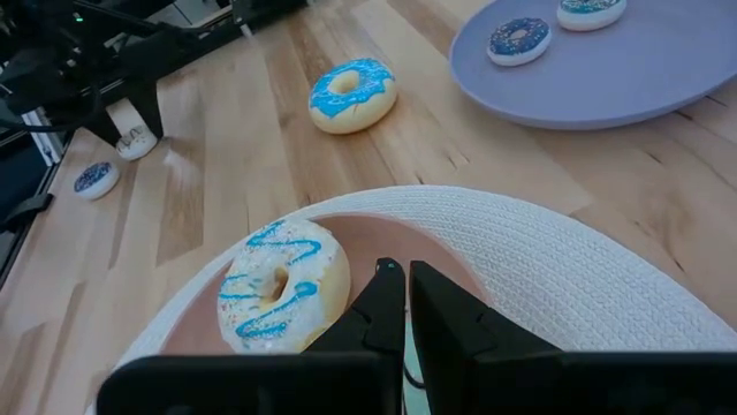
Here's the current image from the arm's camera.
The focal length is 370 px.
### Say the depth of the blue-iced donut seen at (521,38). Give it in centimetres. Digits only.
30.8

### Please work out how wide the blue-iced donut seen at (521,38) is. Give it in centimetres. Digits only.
5.3

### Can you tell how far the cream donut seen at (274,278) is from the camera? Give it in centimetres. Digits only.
22.0

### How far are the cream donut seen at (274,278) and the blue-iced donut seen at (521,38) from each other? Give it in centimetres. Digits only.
27.3

